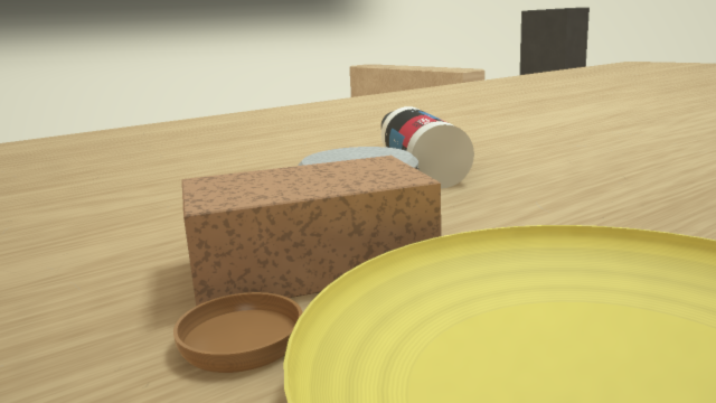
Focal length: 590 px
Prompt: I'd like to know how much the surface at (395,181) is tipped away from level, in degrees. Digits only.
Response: 1

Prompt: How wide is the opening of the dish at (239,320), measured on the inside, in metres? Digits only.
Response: 0.05

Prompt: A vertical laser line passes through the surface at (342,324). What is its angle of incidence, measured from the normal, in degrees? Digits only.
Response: 31

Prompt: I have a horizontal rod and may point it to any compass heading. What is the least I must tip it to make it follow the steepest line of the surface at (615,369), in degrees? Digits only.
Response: 0

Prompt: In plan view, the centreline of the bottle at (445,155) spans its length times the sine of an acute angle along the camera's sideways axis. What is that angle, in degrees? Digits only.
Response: 9

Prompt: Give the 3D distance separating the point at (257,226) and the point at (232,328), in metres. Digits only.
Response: 0.05

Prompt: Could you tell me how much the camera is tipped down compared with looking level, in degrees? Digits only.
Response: 17

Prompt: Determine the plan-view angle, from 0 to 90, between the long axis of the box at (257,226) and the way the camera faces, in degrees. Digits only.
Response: 74

